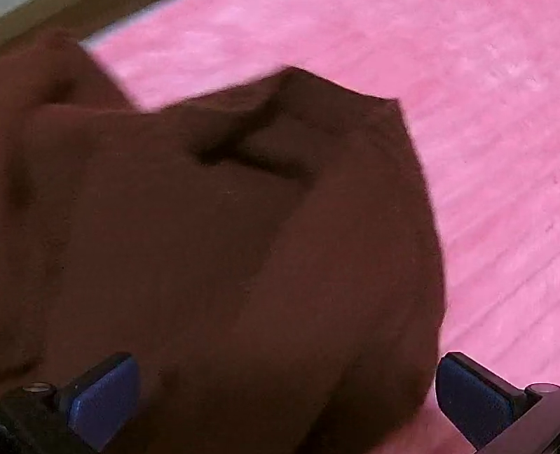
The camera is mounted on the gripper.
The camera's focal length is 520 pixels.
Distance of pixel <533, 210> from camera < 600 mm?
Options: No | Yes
Yes

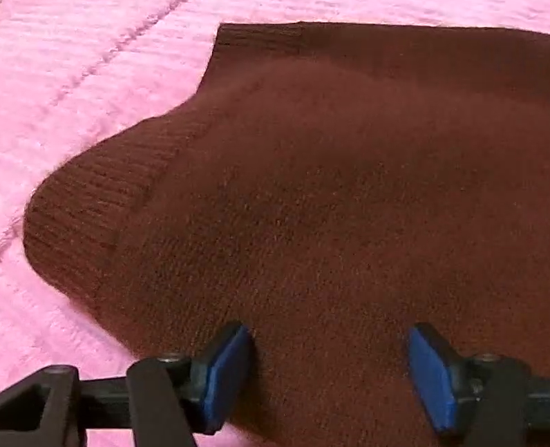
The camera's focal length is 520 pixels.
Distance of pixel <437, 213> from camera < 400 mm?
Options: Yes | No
Yes

